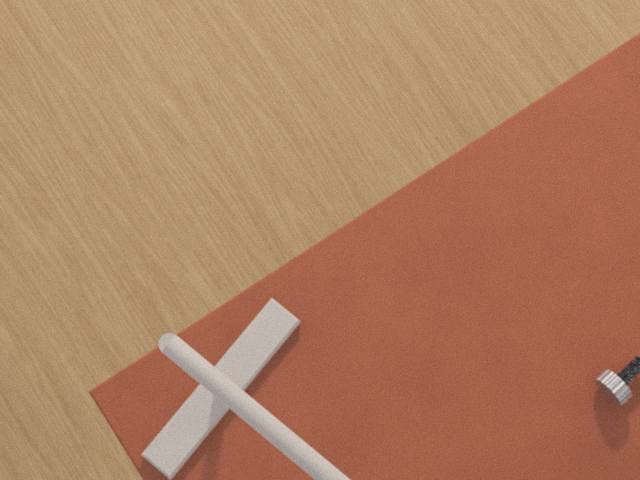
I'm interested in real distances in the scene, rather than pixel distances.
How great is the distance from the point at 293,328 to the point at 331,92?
2.495 feet

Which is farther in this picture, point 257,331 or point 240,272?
point 240,272

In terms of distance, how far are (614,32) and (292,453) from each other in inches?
48.05

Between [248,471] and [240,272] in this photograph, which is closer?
[248,471]

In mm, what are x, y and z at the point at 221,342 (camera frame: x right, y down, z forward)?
(-79, 83, 889)

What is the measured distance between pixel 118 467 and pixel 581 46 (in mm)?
885

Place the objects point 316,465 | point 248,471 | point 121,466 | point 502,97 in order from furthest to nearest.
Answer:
point 502,97 → point 121,466 → point 248,471 → point 316,465

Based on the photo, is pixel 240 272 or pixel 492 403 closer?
pixel 492 403

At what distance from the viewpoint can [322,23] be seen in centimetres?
160.7

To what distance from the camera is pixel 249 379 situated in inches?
34.32

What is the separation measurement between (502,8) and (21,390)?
87.3 centimetres

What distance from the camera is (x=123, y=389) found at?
88.1cm

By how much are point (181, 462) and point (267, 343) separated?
4.49 inches

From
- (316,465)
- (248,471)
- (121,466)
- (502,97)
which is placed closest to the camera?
(316,465)

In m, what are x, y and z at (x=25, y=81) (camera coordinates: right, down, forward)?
(-0.424, -0.228, 1.587)

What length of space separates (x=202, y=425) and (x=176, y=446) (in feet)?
0.08

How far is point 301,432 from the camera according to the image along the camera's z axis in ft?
2.87

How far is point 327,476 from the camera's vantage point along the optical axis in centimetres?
54.2

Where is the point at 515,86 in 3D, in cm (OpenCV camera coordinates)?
(28.2, -22.1, 158.9)

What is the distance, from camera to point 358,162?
61.63 inches

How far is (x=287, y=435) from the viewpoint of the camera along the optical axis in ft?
1.79

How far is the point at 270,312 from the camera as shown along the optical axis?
0.88 meters

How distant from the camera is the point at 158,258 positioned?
1536 mm
